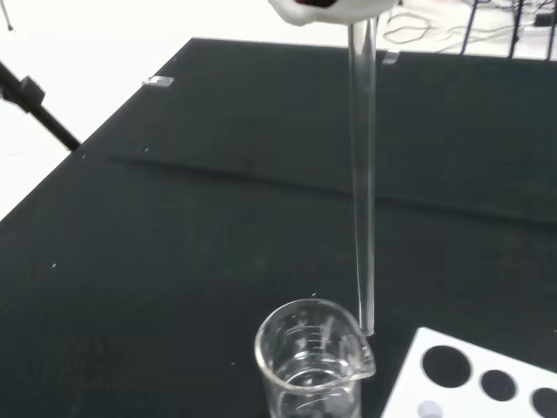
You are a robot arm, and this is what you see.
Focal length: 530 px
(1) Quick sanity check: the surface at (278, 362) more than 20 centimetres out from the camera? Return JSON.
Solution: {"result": true}
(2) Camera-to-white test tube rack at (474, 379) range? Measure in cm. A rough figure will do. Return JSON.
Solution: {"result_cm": 32}
